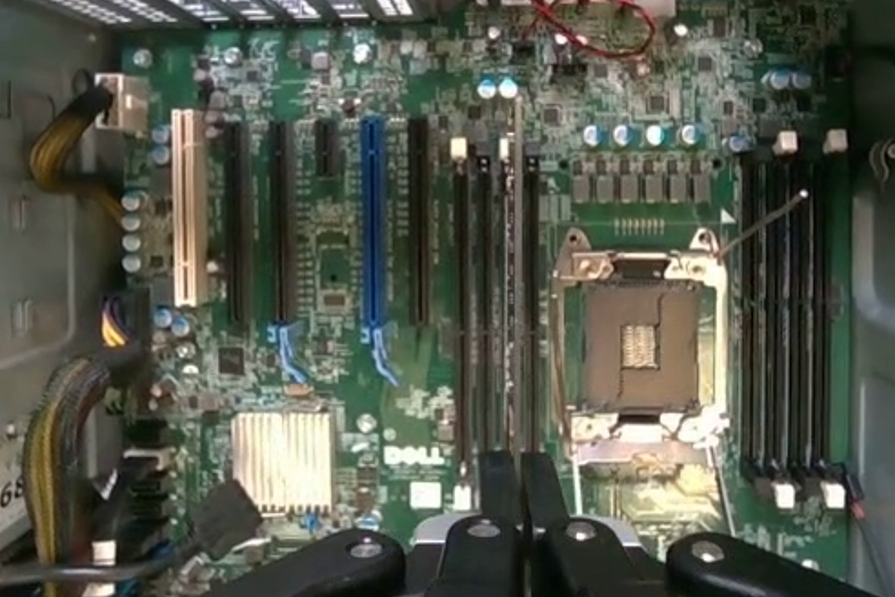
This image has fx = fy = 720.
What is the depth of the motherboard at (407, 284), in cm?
32.0
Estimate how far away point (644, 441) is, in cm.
31.1
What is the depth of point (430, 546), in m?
0.101
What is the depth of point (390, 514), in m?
0.324
